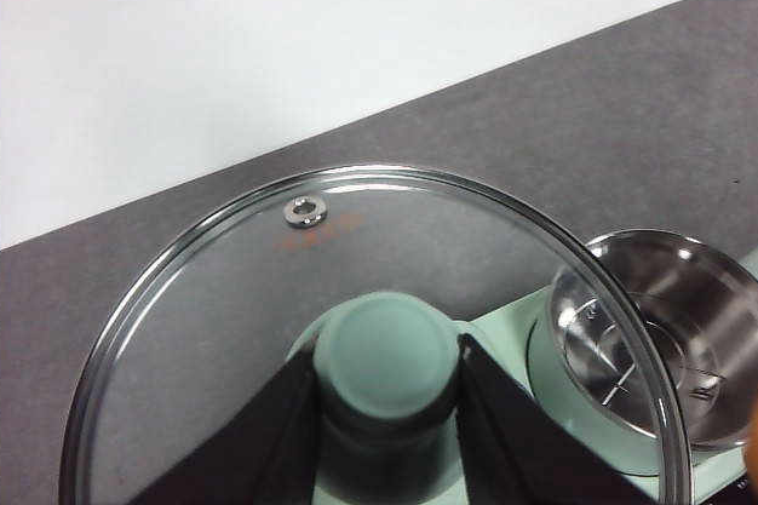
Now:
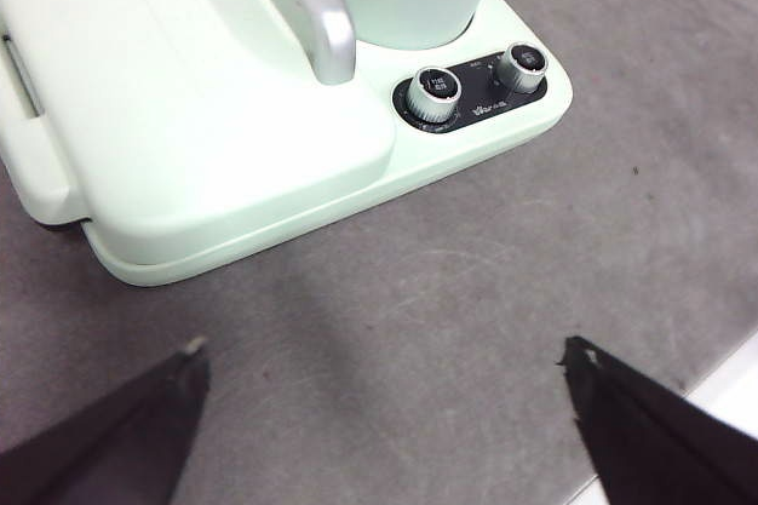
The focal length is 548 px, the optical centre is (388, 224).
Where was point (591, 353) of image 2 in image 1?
on the gripper
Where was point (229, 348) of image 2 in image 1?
out of view
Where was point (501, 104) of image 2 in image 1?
out of view
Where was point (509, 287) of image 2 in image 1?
out of view
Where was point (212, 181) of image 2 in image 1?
out of view
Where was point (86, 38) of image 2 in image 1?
out of view
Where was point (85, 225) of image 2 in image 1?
out of view
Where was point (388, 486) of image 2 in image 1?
out of view
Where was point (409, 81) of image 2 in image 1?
out of view
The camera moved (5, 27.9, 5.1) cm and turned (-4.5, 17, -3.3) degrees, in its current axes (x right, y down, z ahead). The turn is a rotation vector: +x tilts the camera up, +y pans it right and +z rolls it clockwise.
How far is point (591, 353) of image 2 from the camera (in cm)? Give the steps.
In image 1: it moves with the camera, so can't triangulate
Depth ≈ 11.0 cm
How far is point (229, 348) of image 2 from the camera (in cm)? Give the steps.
In image 1: out of view, so can't triangulate
Depth ≈ 31.4 cm
